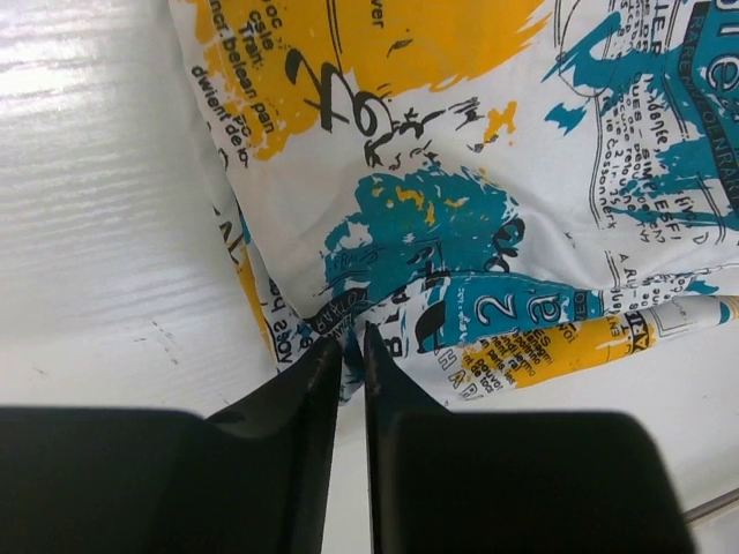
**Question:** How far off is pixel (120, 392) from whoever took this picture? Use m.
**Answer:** roughly 0.157 metres

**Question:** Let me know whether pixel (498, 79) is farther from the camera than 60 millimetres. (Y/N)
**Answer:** Y

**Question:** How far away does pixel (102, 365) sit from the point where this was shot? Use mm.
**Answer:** roughly 150 millimetres

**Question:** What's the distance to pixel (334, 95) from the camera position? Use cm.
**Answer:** roughly 12.4 centimetres

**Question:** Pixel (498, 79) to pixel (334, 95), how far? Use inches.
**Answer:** roughly 2.0 inches

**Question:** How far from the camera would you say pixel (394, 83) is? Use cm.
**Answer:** roughly 12.7 centimetres

